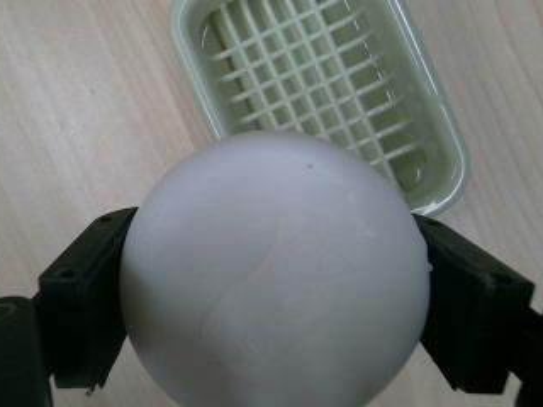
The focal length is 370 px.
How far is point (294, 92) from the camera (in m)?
0.162
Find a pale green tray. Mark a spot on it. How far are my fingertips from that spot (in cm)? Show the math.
Where the fingertips would meet: at (255, 231), depth ≈ 11.2 cm
Pale green tray: at (311, 66), depth ≈ 16.0 cm
Ahead = object depth - fingertip depth = 16.0 - 11.2 = 4.8 cm
Right of the fingertips ≈ 2.8 cm
Down from the fingertips ≈ -6.8 cm
Total distance = √(ahead² + right² + down²) = √(4.8² + 2.8² + (-6.8)²) = 8.8 cm
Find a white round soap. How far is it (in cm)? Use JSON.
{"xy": [275, 272], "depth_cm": 6.7}
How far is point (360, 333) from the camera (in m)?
0.068
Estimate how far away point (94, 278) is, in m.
0.069
